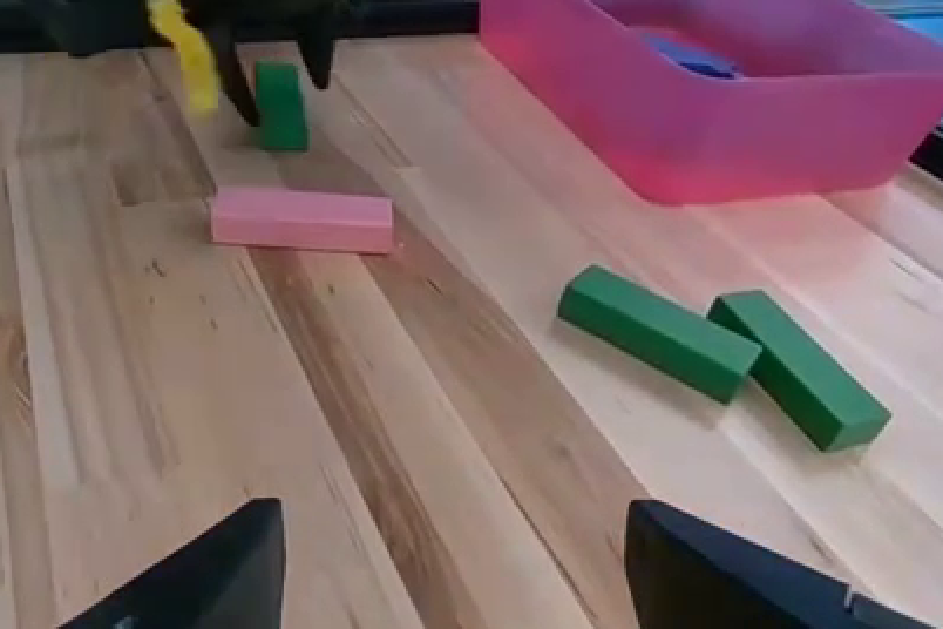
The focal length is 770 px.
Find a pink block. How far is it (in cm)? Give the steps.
Position in the image: (259, 214)
Endpoints: (211, 213), (394, 226)
Span in the image = sqrt((394 - 211)^2 + (226 - 213)^2) = 183 px
Actual span: about 7.5 cm
Depth = focal length * actual span / span in the image = 770 * 7.5 / 183 = 31.6 cm
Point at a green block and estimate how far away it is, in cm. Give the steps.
Position in the image: (707, 355)
Endpoints: (566, 286), (745, 375)
Span in the image = sqrt((745 - 566)^2 + (375 - 286)^2) = 200 px
Actual span: about 7.3 cm
Depth = focal length * actual span / span in the image = 770 * 7.3 / 200 = 28.1 cm
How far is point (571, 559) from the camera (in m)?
0.22
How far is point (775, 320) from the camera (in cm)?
29.9
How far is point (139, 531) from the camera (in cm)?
21.4
